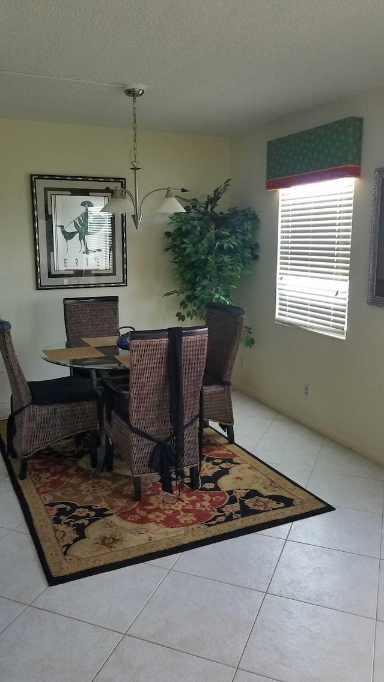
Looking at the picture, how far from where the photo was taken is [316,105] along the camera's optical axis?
12.2ft

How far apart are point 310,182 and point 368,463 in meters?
2.03

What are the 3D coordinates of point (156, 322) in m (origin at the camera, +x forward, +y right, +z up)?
(4.93, -0.34, 0.18)

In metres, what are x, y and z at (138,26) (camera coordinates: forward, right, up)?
(2.37, -0.24, 1.44)

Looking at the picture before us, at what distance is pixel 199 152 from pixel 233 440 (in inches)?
107

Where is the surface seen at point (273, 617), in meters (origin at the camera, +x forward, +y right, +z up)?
(2.07, 0.32, -1.10)

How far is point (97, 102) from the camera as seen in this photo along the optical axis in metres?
3.63

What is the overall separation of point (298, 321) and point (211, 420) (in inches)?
45.9

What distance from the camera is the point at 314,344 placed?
13.2ft

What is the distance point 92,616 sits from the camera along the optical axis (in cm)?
207

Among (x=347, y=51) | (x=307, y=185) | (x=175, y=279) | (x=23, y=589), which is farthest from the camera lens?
(x=175, y=279)

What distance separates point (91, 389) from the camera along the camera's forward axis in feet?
11.2

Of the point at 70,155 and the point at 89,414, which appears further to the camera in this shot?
the point at 70,155

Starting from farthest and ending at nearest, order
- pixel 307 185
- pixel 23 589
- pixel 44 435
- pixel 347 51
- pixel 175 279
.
pixel 175 279
pixel 307 185
pixel 44 435
pixel 347 51
pixel 23 589

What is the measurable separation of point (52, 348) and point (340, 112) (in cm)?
259

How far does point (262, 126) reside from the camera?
4385 millimetres

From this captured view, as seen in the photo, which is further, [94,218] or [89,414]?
[94,218]

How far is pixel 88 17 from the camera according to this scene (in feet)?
7.46

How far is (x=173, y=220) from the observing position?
173 inches

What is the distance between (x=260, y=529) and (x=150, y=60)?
2.55m

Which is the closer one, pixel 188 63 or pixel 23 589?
pixel 23 589

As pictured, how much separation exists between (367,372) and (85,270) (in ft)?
8.25

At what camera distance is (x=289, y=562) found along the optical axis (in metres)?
2.40
